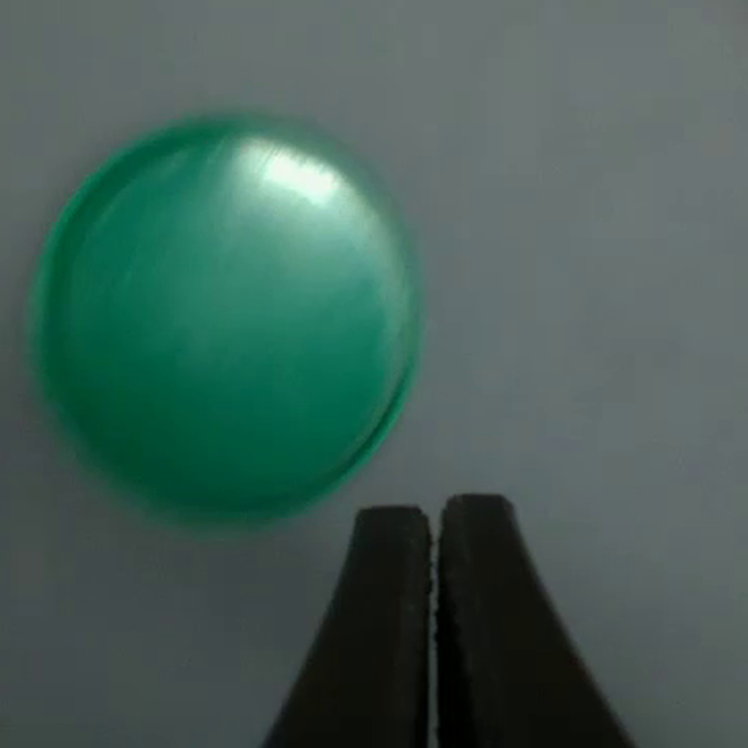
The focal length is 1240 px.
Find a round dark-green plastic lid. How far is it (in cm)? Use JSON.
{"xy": [229, 301], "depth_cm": 28.4}
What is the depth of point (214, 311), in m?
0.284
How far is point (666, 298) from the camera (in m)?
0.280
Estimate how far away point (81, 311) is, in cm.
28.6
